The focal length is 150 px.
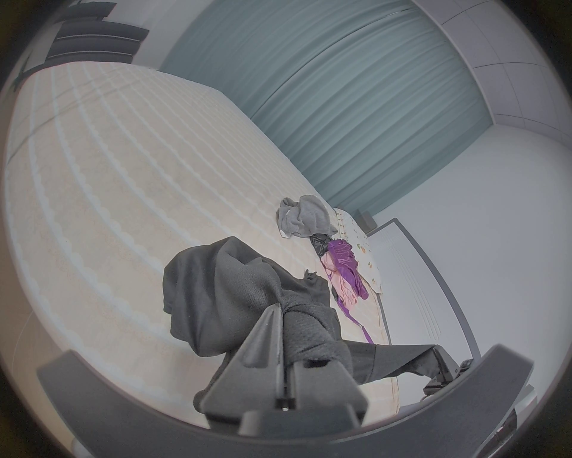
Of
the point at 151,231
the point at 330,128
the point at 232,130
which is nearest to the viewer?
the point at 151,231

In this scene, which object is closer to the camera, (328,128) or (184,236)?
(184,236)

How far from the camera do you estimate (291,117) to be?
1.297m

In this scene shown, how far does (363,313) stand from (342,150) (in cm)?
140.5

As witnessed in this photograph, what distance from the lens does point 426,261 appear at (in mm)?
810

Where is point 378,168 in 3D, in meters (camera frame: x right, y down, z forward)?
(0.965, -0.627, 1.395)

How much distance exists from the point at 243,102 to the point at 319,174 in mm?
1099

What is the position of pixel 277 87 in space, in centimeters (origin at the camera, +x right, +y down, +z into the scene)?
(-7.2, -134.5, 115.5)

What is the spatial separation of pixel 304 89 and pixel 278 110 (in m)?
0.324

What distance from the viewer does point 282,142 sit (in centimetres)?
144.1

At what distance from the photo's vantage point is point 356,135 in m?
1.273

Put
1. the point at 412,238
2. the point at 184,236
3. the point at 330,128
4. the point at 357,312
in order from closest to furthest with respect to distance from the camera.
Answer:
1. the point at 184,236
2. the point at 357,312
3. the point at 412,238
4. the point at 330,128

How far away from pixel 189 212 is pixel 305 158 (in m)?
1.445

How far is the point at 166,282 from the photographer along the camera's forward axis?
16.4cm

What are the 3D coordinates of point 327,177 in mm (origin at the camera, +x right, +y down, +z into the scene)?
(447, -538, 1548)

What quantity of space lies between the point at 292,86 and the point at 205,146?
4.335ft

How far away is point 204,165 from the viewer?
0.379m

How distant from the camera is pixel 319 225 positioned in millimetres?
580

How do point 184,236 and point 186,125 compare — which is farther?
point 186,125

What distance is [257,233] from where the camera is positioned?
1.312 ft

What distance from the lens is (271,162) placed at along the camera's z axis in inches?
32.82

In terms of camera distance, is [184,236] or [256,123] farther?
[256,123]

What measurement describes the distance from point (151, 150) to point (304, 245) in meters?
0.539
